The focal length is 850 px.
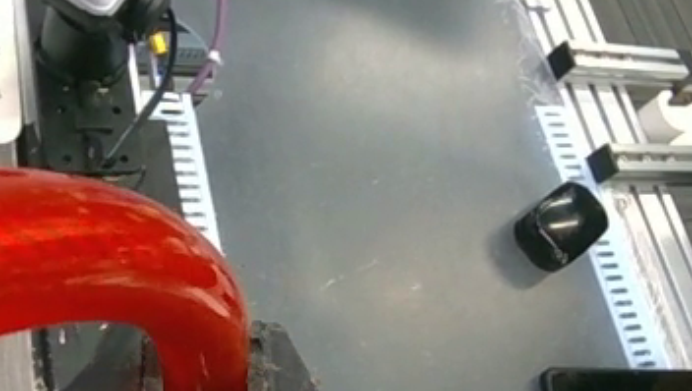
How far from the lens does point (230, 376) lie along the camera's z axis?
4.07 inches

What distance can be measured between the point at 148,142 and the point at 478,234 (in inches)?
11.07

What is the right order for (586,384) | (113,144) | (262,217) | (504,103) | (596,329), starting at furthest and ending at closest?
1. (504,103)
2. (596,329)
3. (586,384)
4. (262,217)
5. (113,144)

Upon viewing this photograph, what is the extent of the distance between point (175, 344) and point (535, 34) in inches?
32.36

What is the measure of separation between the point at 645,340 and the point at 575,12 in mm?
353

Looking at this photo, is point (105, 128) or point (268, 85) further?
point (268, 85)

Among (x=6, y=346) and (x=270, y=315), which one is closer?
(x=6, y=346)

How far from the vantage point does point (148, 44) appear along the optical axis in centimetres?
66.2

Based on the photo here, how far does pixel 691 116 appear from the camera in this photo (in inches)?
35.34

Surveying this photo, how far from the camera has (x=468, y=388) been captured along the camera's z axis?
0.641 metres

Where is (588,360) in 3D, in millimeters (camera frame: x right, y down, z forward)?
(191, 133, 705)

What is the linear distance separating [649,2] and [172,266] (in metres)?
2.629

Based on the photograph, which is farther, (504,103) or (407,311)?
(504,103)

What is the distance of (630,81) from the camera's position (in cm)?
88.7

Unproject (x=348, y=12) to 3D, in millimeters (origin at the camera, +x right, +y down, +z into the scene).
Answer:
(0, -162, 770)

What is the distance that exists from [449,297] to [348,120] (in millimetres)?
165

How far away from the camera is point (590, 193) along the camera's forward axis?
744 mm

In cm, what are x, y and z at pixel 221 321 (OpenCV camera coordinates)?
(-1.5, 1.5, 9.8)

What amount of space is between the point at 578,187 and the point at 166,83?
35.7 centimetres

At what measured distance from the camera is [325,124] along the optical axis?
698 mm

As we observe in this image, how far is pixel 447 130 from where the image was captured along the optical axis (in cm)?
75.6

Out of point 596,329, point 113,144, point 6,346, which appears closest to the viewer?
point 6,346

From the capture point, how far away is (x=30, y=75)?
592 millimetres
